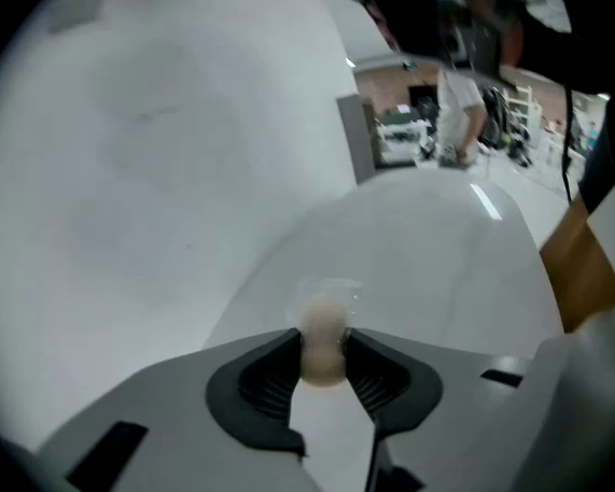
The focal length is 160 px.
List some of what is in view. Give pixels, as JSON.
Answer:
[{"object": "clear cap", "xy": [322, 319]}]

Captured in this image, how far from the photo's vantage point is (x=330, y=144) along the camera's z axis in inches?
26.38

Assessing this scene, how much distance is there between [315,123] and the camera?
1.799 feet

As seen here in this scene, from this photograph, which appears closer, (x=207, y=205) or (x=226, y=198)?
(x=207, y=205)

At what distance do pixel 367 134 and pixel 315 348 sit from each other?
1122 mm

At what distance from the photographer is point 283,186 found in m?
0.410

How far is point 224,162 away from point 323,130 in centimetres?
53.4

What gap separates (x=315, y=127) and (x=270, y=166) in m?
0.344

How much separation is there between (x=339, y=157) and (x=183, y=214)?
2.545 ft

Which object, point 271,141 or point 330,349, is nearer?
point 330,349

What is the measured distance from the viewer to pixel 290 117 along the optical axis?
1.358ft

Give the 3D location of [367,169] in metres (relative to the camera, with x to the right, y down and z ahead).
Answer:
(0.406, -0.528, 1.009)

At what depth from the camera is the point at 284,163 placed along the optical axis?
40.8cm

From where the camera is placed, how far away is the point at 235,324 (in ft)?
0.841

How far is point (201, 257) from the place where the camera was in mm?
237

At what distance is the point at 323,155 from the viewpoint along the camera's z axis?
2.013 ft

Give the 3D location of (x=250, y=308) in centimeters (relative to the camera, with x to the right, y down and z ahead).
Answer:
(-10.3, 11.1, 27.2)

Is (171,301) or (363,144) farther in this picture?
(363,144)
